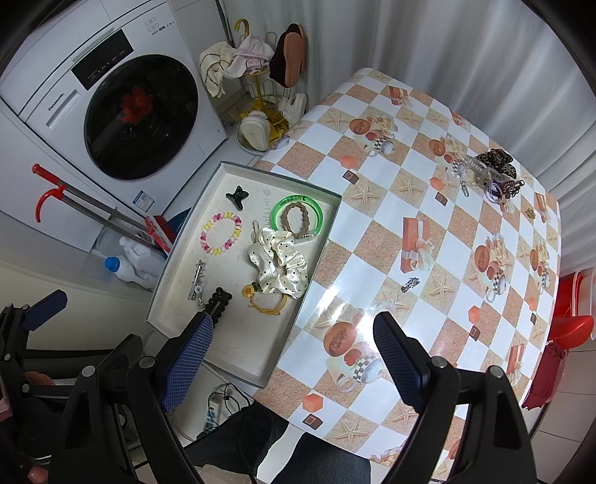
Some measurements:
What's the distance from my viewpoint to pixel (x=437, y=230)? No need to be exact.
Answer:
Approx. 34 centimeters.
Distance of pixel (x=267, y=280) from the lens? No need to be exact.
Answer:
Approx. 28 centimeters.
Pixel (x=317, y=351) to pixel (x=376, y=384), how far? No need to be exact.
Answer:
Approx. 11 centimeters.
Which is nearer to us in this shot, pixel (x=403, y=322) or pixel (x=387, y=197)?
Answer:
Pixel (x=403, y=322).
